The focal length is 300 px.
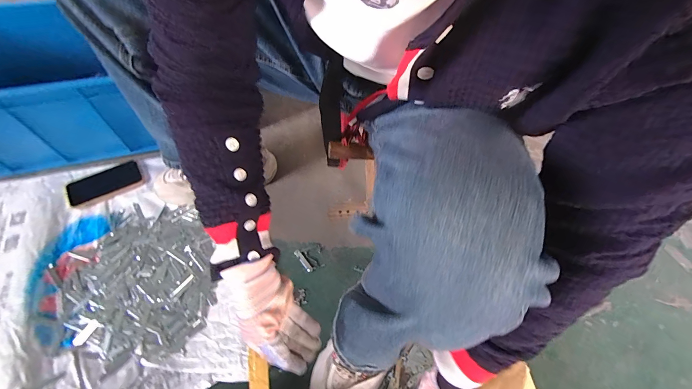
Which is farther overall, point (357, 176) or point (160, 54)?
point (357, 176)

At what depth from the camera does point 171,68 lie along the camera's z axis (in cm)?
26.2

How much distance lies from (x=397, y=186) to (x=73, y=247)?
2.383 ft

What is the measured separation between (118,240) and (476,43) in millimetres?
731

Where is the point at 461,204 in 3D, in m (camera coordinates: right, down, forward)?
(0.064, 0.005, 0.168)

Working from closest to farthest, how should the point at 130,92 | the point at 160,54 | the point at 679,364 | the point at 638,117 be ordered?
1. the point at 638,117
2. the point at 160,54
3. the point at 130,92
4. the point at 679,364

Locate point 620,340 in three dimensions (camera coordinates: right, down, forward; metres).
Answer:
(0.540, 0.288, 0.599)

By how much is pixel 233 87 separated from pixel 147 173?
558 millimetres

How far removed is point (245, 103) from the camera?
301 millimetres

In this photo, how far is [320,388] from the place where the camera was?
48.6 centimetres

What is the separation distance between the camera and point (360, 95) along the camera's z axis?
1.345ft

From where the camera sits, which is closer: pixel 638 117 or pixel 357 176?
pixel 638 117

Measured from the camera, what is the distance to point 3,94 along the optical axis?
0.539m

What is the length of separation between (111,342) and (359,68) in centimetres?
62.4

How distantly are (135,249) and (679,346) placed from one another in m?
1.110

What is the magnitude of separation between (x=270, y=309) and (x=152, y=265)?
0.404 metres

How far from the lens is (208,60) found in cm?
25.1

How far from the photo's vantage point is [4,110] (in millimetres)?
544

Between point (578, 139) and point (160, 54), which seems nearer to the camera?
point (578, 139)

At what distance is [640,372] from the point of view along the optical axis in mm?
579

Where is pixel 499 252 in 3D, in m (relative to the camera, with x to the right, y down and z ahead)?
(0.081, 0.031, 0.161)

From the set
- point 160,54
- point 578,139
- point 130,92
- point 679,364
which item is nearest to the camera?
point 578,139

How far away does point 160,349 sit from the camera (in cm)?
53.7
